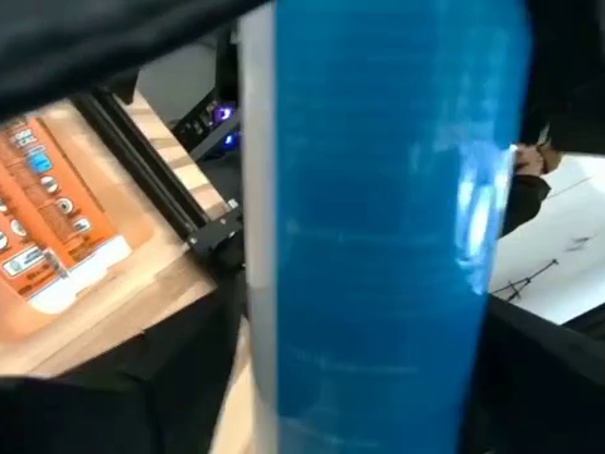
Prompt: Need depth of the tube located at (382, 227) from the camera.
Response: roughly 6.2 cm

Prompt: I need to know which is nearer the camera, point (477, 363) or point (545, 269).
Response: point (477, 363)

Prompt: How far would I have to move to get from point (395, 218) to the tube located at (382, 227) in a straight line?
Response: roughly 0.2 cm

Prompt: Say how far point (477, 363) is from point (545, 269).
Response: roughly 400.2 cm

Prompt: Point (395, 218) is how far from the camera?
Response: roughly 6.1 cm

